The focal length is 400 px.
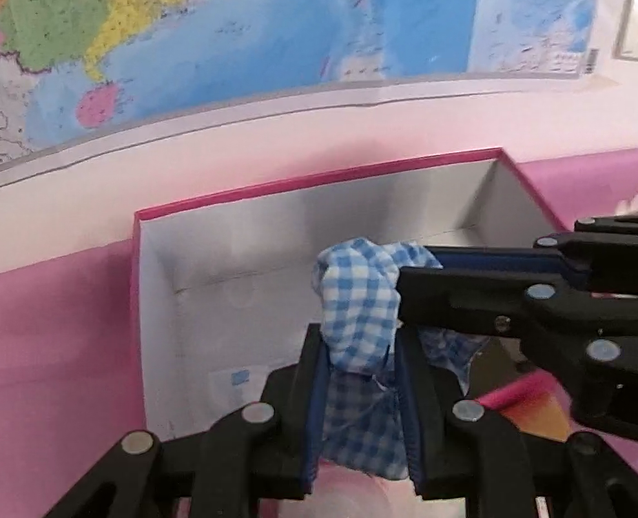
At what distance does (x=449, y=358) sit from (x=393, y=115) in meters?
0.23

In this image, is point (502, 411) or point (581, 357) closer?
point (581, 357)

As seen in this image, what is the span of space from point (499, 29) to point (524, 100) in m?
0.08

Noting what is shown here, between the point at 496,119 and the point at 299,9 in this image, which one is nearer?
the point at 299,9

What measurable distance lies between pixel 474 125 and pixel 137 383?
314mm

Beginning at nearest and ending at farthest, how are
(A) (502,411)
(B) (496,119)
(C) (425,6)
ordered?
1. (A) (502,411)
2. (C) (425,6)
3. (B) (496,119)

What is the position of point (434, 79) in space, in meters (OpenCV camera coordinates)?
(0.084, -0.135, 0.266)

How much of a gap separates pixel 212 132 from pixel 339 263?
0.20 meters

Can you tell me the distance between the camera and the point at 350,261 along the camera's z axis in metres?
0.11

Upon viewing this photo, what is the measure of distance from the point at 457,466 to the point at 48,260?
0.35m

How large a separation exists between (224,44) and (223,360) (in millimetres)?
215

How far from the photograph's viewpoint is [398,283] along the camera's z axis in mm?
109

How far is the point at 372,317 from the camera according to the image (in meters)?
0.10

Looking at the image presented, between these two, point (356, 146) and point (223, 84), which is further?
point (356, 146)

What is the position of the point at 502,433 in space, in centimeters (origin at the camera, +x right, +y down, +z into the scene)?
(3.5, 3.5, 6.7)

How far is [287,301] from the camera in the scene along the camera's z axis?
0.31 metres

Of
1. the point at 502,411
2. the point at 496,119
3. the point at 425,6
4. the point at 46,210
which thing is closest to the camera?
the point at 502,411

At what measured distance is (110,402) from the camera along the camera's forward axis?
0.882 feet

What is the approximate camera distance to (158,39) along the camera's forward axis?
0.20m

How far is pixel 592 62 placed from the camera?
273 mm

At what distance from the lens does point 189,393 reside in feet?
0.85

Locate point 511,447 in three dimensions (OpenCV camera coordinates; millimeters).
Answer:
(35, 36, 63)

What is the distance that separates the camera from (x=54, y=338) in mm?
301
